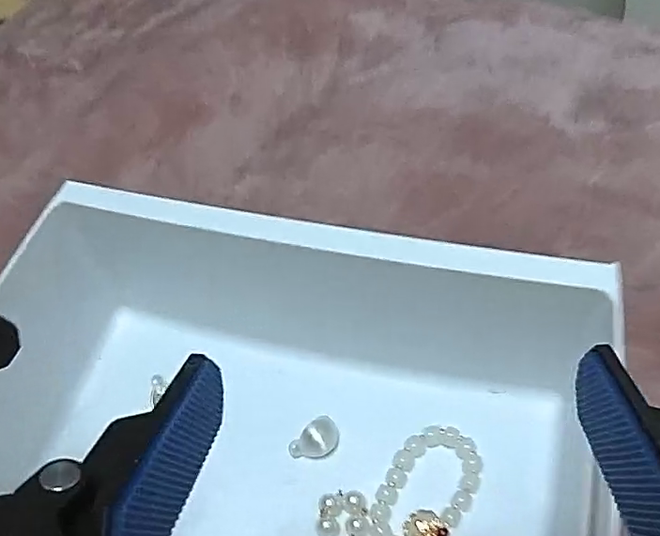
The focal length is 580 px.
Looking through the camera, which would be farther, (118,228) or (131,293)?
(131,293)

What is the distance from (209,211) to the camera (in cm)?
27.2

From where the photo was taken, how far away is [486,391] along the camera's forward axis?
304 millimetres

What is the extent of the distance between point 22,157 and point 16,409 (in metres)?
0.376

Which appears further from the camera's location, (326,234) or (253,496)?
(253,496)

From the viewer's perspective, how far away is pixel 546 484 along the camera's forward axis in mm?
267

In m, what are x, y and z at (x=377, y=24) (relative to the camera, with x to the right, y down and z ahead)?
(0.046, -0.252, 0.564)

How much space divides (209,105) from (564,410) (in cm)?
35.6

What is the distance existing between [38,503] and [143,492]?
0.018 meters

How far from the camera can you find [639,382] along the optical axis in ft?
0.933

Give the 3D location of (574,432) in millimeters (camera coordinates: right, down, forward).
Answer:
(120, 86, 265)

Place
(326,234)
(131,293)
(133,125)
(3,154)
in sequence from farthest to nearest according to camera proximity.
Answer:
(3,154), (133,125), (131,293), (326,234)

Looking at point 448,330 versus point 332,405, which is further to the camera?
point 332,405

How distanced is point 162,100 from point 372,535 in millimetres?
366

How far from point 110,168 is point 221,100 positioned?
0.375ft

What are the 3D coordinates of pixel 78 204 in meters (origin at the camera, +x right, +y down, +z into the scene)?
(-0.135, -0.031, 0.287)

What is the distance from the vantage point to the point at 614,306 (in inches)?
8.54

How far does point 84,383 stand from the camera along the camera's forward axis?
0.330 meters

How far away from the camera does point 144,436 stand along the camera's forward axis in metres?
0.093

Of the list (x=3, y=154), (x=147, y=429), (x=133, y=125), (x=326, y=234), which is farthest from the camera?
(x=3, y=154)

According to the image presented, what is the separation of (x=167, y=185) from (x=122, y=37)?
0.364m

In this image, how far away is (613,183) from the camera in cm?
37.2

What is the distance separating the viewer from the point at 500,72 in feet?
1.582
